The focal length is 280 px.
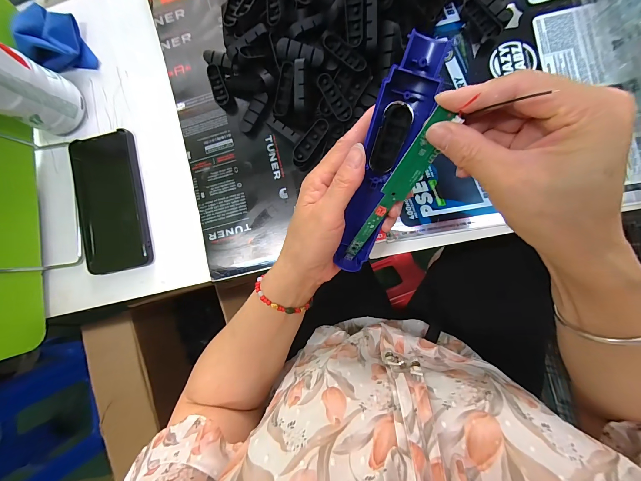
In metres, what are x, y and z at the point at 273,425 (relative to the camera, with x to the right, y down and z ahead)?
(-0.034, 0.133, 0.203)

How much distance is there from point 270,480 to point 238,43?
36.8 cm

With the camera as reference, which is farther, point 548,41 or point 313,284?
point 548,41

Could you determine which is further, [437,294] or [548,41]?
[437,294]

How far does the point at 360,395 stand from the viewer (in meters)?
0.21

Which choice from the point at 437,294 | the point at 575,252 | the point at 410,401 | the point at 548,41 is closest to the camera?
the point at 575,252

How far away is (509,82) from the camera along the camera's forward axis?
0.480ft

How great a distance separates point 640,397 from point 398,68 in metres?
0.28

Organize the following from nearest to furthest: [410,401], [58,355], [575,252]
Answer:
[575,252]
[410,401]
[58,355]

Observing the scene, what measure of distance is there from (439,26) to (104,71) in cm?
38.5

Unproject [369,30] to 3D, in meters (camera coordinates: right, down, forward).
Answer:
(0.045, -0.193, 0.259)

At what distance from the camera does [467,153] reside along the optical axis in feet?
0.55

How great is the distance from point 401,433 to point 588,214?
16.7 centimetres

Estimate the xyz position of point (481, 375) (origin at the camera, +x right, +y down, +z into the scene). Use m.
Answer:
(0.128, 0.107, 0.224)

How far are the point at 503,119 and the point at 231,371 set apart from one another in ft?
0.99

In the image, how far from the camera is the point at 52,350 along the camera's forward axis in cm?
102.8

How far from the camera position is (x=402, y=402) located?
20.2 centimetres

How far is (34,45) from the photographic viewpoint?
12.04 inches

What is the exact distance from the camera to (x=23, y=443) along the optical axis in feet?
3.45

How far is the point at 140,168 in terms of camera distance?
1.082 feet

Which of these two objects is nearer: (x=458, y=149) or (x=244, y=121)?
(x=458, y=149)

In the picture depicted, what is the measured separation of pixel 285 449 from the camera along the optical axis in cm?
18.7

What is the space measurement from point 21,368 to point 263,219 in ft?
3.99
